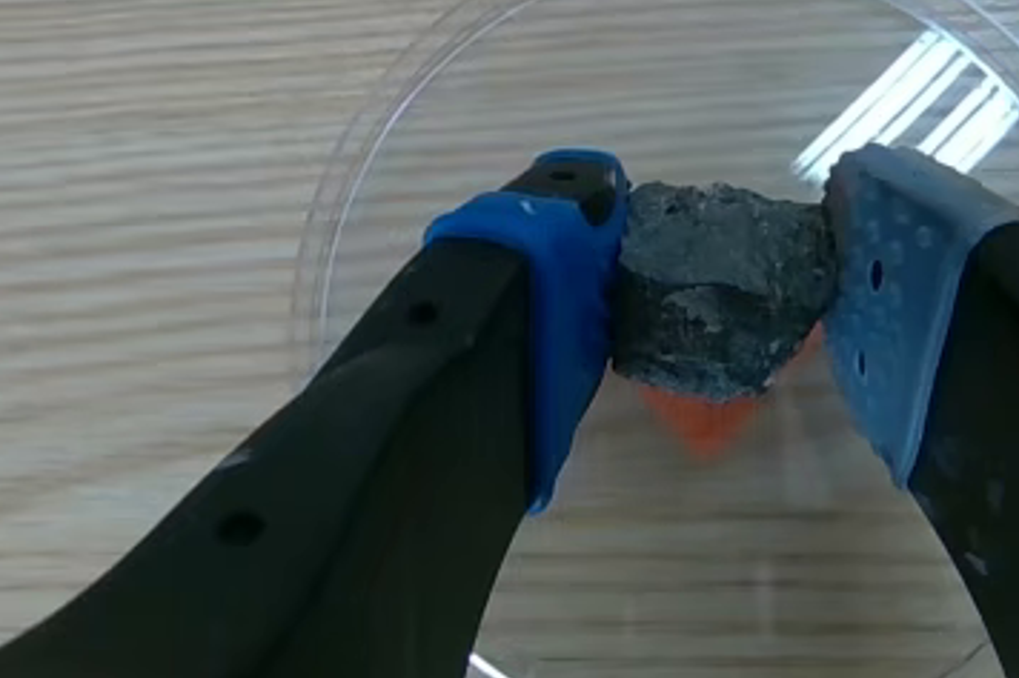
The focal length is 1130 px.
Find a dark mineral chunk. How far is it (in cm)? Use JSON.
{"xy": [725, 273], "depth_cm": 13.4}
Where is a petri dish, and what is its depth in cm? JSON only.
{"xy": [725, 596], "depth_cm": 12.5}
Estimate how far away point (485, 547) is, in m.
0.113
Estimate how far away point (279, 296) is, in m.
0.135
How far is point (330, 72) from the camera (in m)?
0.141
